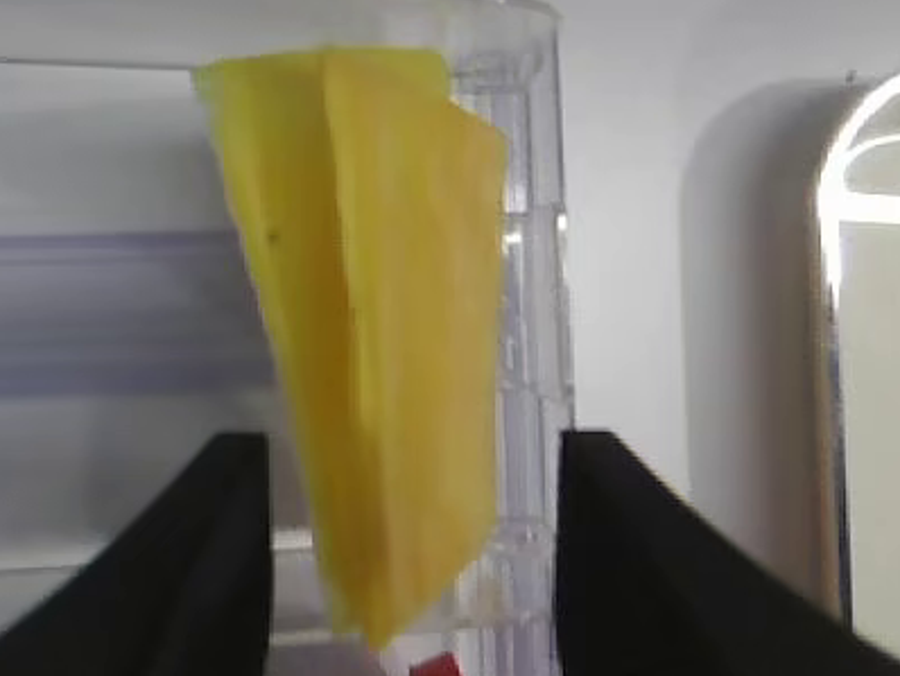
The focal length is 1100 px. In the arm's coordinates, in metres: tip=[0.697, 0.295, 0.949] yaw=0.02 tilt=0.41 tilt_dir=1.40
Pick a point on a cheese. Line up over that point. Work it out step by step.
Cheese: at (362, 319)
Where the gripper would land: (389, 456)
Offset right in the picture ~ -0.004 m
Offset up in the picture ~ 0.020 m
Picture right, in the arm's axes = (cos(yaw), sin(yaw)) = (cos(0.02), sin(0.02)) = (1.000, 0.020)
Picture up, in the arm's axes = (-sin(yaw), cos(yaw)) = (-0.020, 1.000)
Move = offset right * picture right + offset up * picture up = -0.004 * (1.000, 0.020) + 0.020 * (-0.020, 1.000) = (-0.004, 0.020) m
Target = tip + move = (0.697, 0.295) + (-0.004, 0.020) = (0.693, 0.315) m
Distance to move = sqrt((-0.004)**2 + 0.020**2) = 0.02040 m
Lined up before the move (within 0.02 m)? 0.02040 >= 0.02, so no
